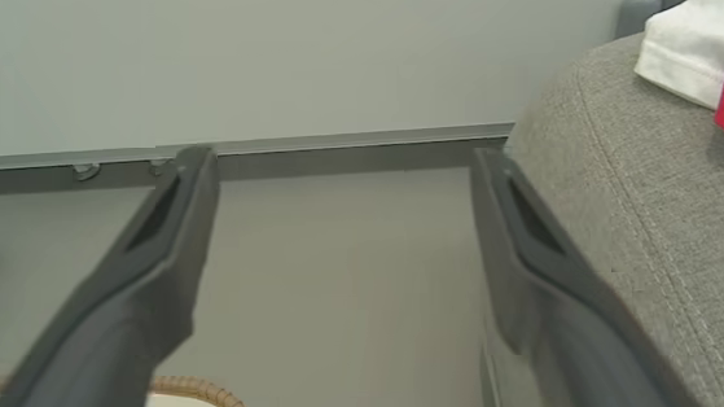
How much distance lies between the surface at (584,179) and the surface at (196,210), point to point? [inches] 11
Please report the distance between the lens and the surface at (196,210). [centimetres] 10
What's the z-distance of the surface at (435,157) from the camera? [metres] 0.81
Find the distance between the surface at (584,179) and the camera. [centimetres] 33
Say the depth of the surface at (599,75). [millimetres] 366
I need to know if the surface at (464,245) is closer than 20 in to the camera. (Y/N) N
